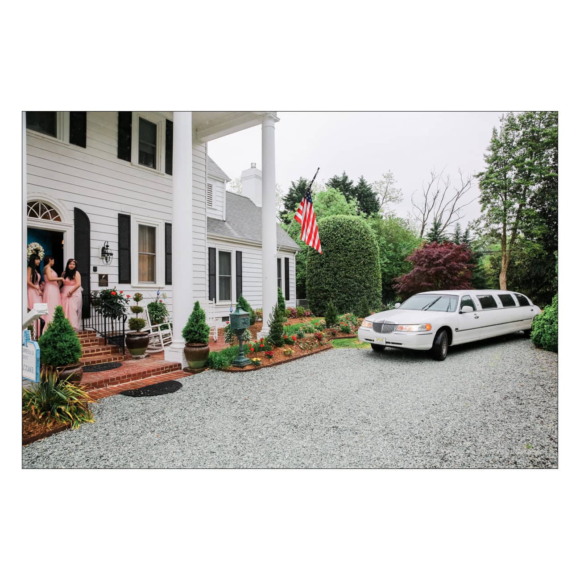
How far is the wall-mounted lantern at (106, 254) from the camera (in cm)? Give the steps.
Opposite edges: (106, 241), (107, 264)
Physical span ≈ 37.4 cm
Apparent span = √((107 - 106)² + (264 - 241)²) = 23 px
Focal length ≈ 340 px
Depth = focal length · physical span / apparent span = 340 · 37.4 / 23 = 552.9 cm
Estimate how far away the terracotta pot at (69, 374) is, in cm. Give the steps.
Opposite edges: (57, 372), (82, 372)
Physical span ≈ 24.8 cm
Apparent span = 82 - 57 = 25 px
Depth = focal length · physical span / apparent span = 340 · 24.8 / 25 = 337.3 cm
